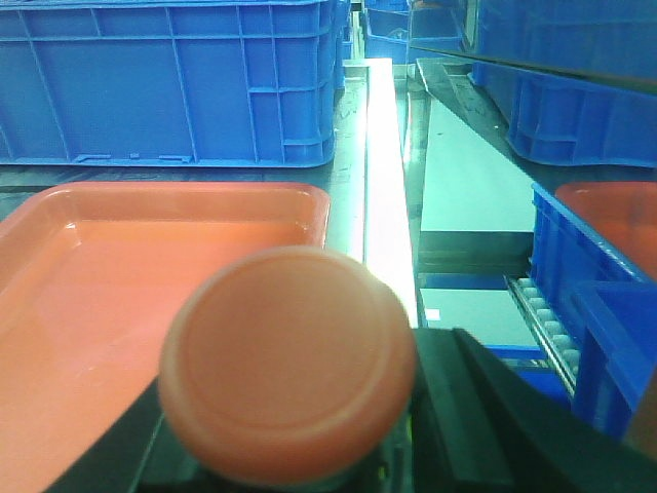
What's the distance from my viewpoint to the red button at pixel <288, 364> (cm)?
7.4
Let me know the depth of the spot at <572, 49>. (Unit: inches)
21.6
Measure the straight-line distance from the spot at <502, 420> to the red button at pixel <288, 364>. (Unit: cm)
3.4
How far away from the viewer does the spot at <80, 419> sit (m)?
0.281
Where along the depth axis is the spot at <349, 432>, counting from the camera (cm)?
6.9
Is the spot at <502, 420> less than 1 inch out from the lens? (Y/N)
N
